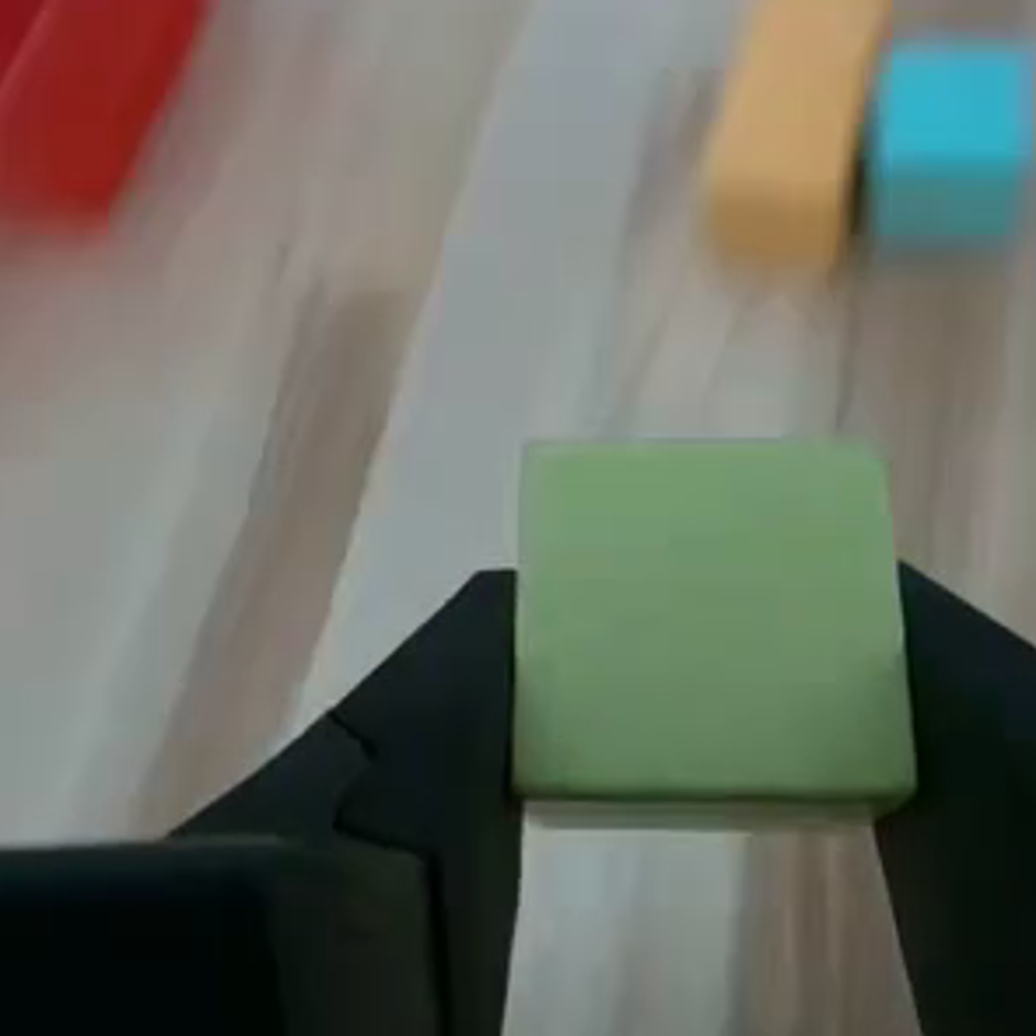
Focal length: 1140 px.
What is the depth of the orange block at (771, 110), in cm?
23.9
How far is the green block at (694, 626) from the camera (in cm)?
9.2
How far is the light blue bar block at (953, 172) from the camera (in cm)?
23.6
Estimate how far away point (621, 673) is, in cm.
8.7
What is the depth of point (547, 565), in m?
0.092
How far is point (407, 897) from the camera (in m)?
0.061
